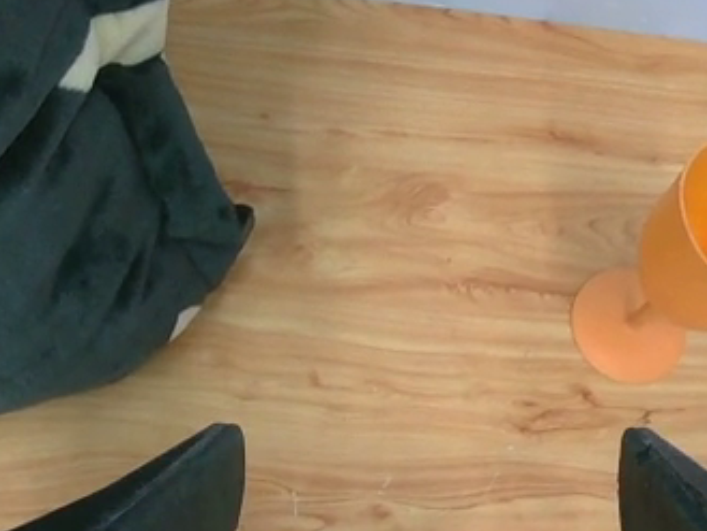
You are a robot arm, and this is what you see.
At what distance from the camera does the spot at pixel (400, 420) appear? 47.1 centimetres
closer one? the spot at pixel (179, 41) / the spot at pixel (102, 250) the spot at pixel (102, 250)
Estimate the distance from the camera to the spot at pixel (368, 319). 49.2 centimetres
Camera distance of the spot at pixel (557, 329)? 49.8 centimetres
the depth at the spot at pixel (164, 409)? 46.5 centimetres
Estimate how far the spot at pixel (368, 319) lies from the spot at pixel (179, 41) in the physical scene. 21.3 centimetres
The spot at pixel (645, 312) is how far from the camera? 47.7 centimetres
